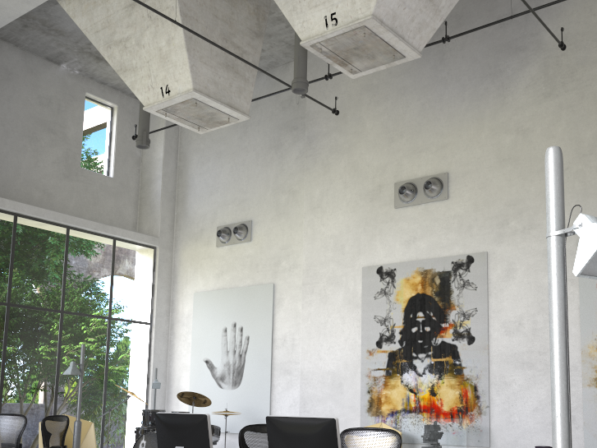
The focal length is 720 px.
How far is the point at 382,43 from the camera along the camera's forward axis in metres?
9.40

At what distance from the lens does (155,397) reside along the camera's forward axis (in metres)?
14.9

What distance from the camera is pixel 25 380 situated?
29.6 meters

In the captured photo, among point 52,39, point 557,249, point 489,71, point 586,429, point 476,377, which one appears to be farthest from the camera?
point 52,39

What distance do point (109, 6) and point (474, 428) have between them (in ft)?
28.0

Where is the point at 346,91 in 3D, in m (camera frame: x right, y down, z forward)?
(0.91, -2.45, 13.86)

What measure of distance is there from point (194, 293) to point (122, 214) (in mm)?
2592

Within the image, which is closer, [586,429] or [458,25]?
[586,429]

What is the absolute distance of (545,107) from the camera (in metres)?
11.3

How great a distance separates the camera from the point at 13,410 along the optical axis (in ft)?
113

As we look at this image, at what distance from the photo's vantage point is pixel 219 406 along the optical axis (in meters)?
14.8

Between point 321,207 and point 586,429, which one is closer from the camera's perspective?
point 586,429

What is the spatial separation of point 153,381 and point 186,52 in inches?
284

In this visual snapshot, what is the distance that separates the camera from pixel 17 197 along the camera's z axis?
14787 mm

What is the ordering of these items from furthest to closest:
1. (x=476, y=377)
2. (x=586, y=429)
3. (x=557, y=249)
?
(x=476, y=377) → (x=586, y=429) → (x=557, y=249)

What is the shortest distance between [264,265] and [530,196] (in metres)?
5.85

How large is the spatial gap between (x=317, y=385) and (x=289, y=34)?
22.4ft

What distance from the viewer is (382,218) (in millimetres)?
12727

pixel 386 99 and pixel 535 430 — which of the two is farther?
pixel 386 99

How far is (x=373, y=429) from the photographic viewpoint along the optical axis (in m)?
6.33

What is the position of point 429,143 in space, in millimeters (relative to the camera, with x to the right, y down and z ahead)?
(2221, -1352, 12459)

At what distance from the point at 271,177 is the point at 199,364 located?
4.29 metres

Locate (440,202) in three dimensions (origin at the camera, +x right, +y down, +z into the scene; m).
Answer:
(2.36, -0.34, 12.06)
